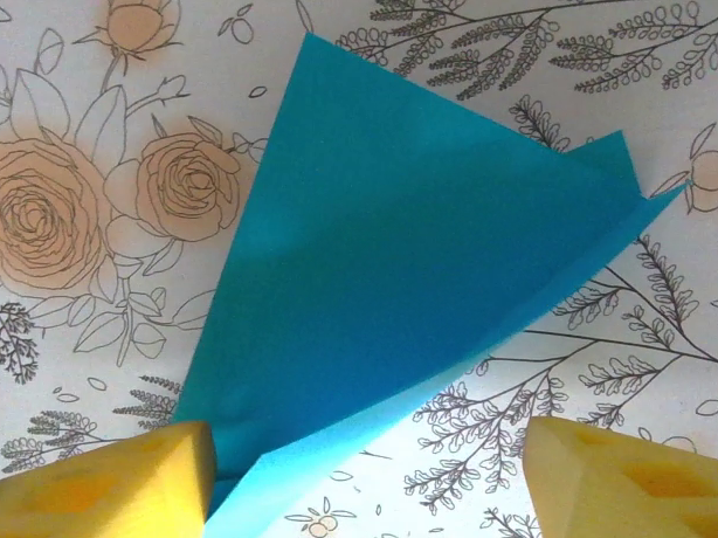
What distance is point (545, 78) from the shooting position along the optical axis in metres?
0.099

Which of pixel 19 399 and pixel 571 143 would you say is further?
pixel 19 399

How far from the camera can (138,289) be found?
4.64 inches

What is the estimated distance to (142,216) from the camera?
11.4 centimetres

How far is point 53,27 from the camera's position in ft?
0.349

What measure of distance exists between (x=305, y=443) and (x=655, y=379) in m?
0.088

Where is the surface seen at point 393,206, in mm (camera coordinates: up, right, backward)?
(15, 8, -106)

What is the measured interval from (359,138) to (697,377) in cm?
10.0

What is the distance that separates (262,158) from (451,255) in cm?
5.0

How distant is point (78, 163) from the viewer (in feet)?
0.369

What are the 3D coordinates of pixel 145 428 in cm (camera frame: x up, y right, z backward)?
(-4.4, -5.9, -12.6)

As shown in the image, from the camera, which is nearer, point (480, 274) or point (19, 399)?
point (480, 274)

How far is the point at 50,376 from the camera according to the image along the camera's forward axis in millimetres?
125

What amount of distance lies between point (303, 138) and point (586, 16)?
6.7cm

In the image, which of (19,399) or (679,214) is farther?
(19,399)

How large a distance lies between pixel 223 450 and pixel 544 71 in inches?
4.77

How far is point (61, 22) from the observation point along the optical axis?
4.18 inches

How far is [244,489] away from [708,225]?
126 millimetres

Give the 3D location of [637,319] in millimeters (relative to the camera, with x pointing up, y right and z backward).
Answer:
(-12, 67, -108)

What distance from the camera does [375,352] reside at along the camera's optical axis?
0.365 ft

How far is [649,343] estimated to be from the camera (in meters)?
0.109
